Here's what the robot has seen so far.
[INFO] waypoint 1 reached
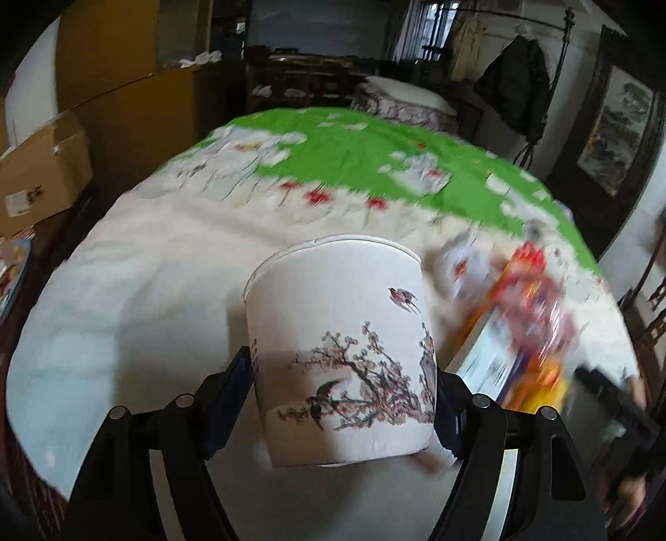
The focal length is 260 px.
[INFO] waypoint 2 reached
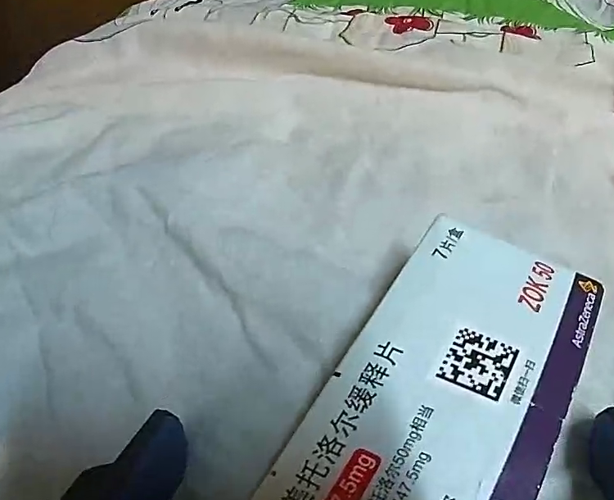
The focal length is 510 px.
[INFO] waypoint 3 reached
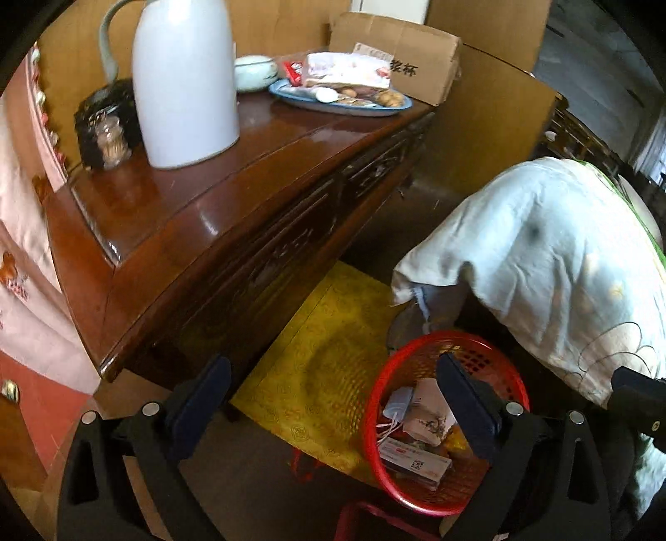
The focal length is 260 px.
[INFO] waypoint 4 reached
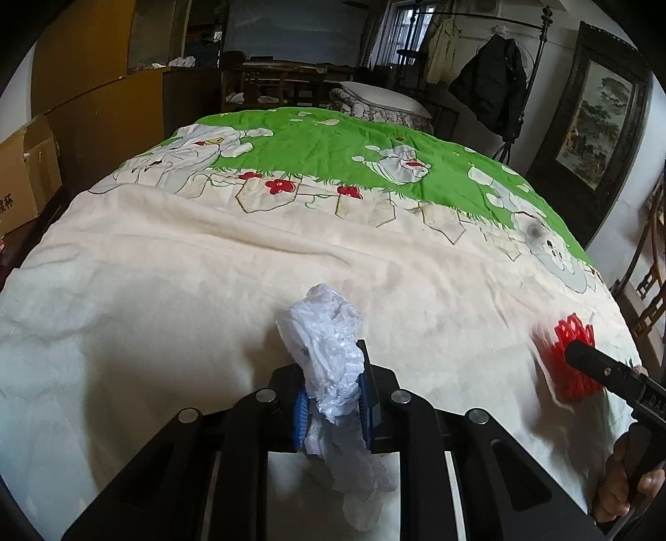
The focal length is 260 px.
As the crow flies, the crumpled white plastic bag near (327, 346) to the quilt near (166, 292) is one hundred thirteen millimetres.
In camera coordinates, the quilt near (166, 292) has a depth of one hundred twenty-nine millimetres.
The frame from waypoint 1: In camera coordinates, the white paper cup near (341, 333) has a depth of eighty-two millimetres.
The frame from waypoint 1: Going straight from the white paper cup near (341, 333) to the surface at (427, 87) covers two thousand seven hundred twenty-one millimetres.
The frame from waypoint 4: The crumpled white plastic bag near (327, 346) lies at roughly seventy-three millimetres from the camera.
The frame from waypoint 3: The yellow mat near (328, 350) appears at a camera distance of four hundred twenty-eight millimetres.
